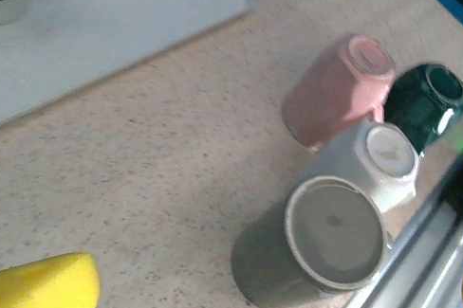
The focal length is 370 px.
After a vertical cut through the gripper's center, which piece, left or right, should I keep to hold on to the pink mug located at (344, 87)?
[A] left
[B] right
Answer:
B
Explaining to a person looking back at the camera: is the pink mug located at (344, 87) on their right or left relative to the dark green mug located at (427, 102)?
[A] right
[B] left
Answer:
A
